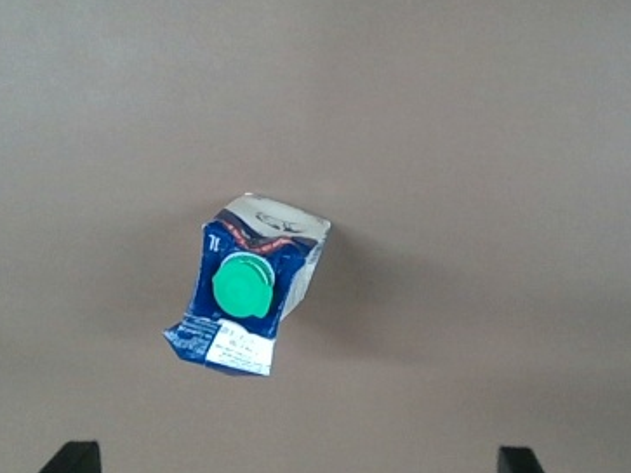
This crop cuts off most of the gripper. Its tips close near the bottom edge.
Along where the gripper points, the separation between its tips and the milk @ [245, 286] is 8 inches.
For alignment with the milk @ [245, 286], the direction of travel is left.
